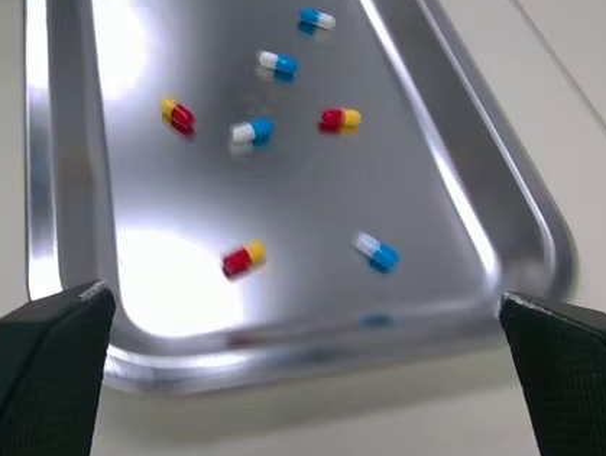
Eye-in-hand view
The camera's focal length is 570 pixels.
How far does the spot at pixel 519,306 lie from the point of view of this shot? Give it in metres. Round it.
0.10 m
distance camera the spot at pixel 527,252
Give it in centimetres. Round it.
25 cm
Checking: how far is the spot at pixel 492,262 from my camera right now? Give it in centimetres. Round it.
25 cm
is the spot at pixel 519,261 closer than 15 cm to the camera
no
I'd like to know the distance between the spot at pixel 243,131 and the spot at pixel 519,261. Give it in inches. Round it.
5 in
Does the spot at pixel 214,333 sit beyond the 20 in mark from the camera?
no
